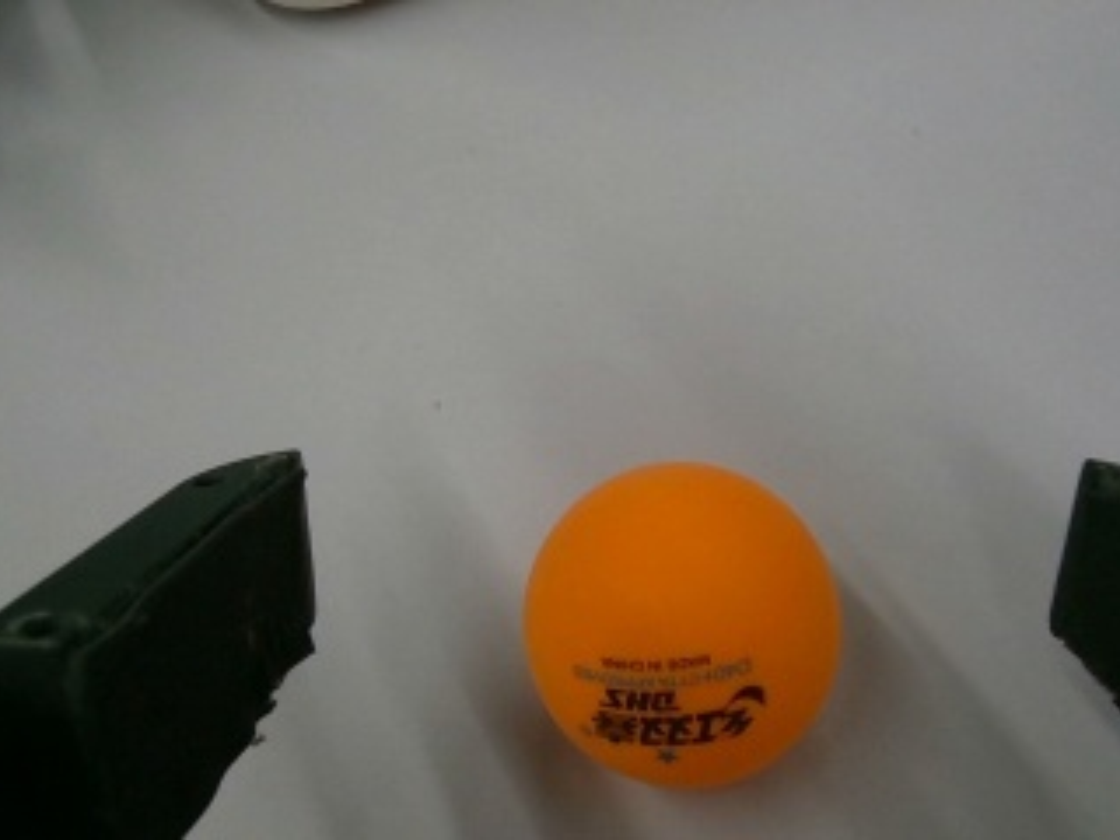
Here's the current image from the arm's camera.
Prompt: Set the gripper width for the orange ball: how wide is it?
a. 0.037 m b. 0.008 m c. 0.017 m d. 0.004 m
Response: a. 0.037 m

Prompt: Work out how far the orange ball is from the camera's viewpoint.
a. 0.082 m b. 0.050 m c. 0.135 m
Response: a. 0.082 m

